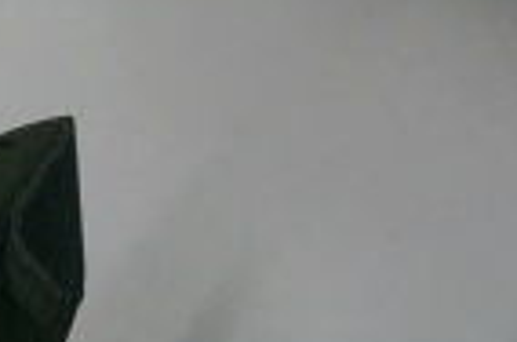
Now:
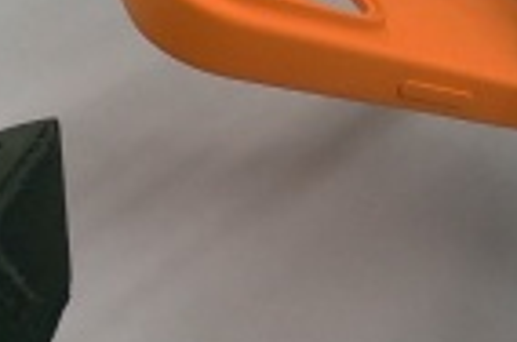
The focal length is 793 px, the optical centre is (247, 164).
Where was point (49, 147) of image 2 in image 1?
on the gripper
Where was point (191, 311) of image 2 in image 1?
out of view
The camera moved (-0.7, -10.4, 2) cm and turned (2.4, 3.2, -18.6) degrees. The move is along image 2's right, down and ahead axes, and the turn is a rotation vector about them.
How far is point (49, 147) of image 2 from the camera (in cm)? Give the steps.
Match in image 1: it moves with the camera, so can't triangulate
Depth ≈ 9.7 cm
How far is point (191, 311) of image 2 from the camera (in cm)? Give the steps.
Match in image 1: out of view, so can't triangulate
Depth ≈ 21.8 cm
